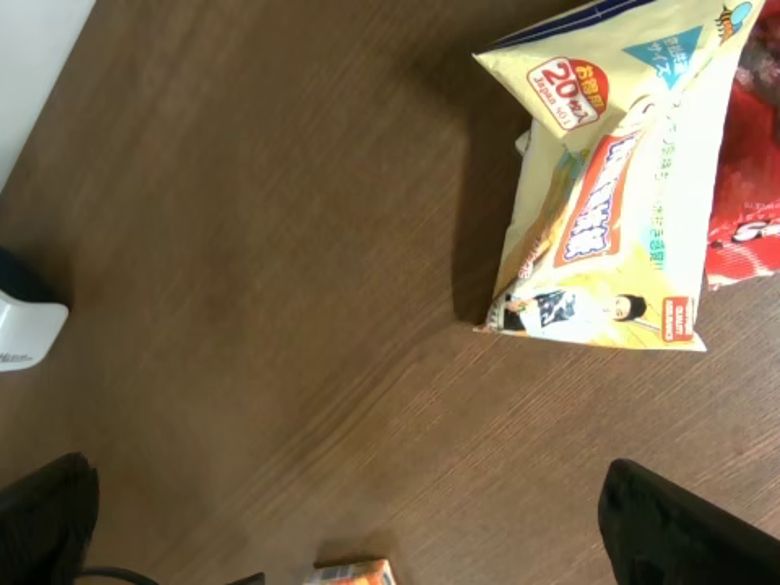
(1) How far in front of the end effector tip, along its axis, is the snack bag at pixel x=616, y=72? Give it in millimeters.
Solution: Still 189 mm.
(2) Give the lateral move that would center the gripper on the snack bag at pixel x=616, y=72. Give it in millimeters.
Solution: That's 123 mm to the right.
